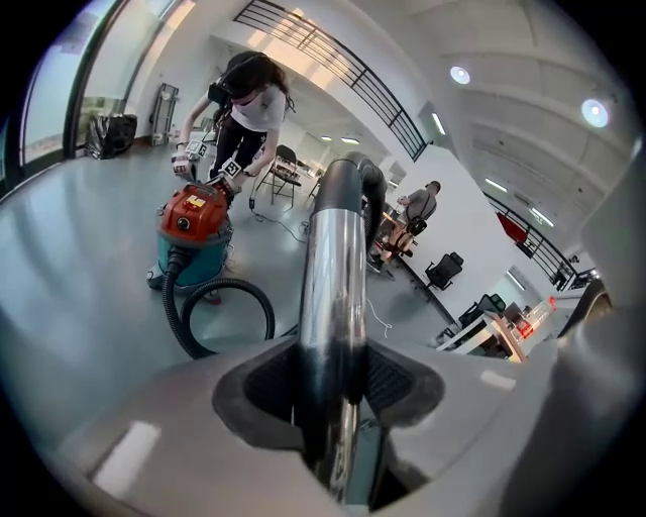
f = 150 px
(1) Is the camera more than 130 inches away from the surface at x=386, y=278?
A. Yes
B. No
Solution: B
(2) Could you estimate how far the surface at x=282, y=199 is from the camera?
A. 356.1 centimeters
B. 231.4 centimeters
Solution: B
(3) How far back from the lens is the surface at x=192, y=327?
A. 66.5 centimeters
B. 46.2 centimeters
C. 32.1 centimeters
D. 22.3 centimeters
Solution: B
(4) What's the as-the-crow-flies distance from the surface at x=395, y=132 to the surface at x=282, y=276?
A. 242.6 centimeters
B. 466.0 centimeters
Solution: B
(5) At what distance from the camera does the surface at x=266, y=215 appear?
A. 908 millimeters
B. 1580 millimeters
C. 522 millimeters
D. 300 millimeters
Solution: B
